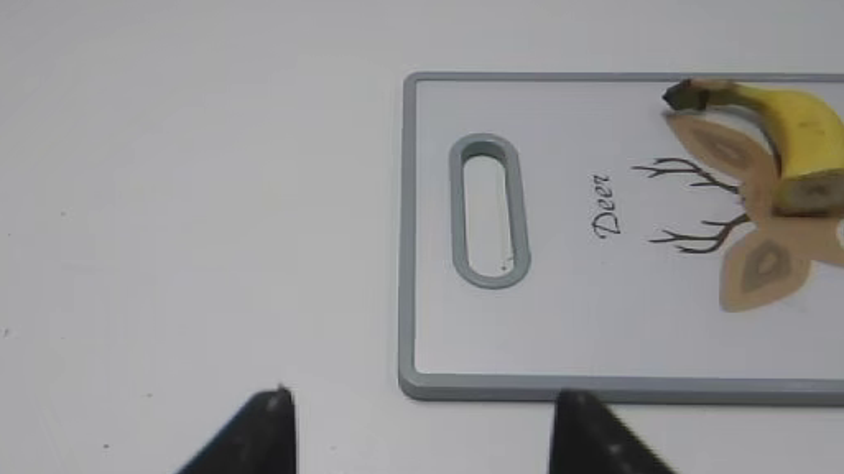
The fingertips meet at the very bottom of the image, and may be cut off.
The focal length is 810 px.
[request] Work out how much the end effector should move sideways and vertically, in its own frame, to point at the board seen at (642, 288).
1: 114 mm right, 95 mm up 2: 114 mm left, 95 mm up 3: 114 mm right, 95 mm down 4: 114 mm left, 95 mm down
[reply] 3
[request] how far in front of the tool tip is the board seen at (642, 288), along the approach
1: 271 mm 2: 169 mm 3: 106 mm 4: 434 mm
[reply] 1
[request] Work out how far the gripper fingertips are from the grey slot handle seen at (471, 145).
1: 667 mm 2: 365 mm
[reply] 2
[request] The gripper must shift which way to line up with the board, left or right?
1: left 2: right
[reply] 2
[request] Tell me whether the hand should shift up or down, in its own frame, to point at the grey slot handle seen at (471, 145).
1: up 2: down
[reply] 2
